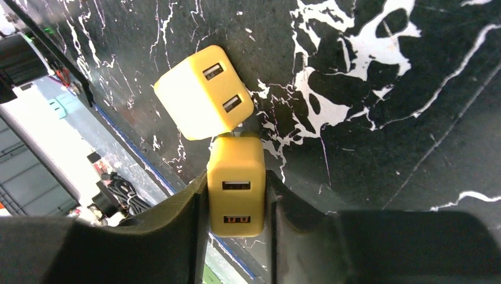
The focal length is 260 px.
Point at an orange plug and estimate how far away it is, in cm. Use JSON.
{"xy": [236, 163], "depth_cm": 11.5}
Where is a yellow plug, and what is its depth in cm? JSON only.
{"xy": [198, 94], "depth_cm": 12.4}
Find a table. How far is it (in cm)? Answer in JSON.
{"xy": [384, 148], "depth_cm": 10.2}
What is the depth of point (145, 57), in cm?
18.9
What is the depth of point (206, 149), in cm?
21.6
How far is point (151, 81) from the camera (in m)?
0.208
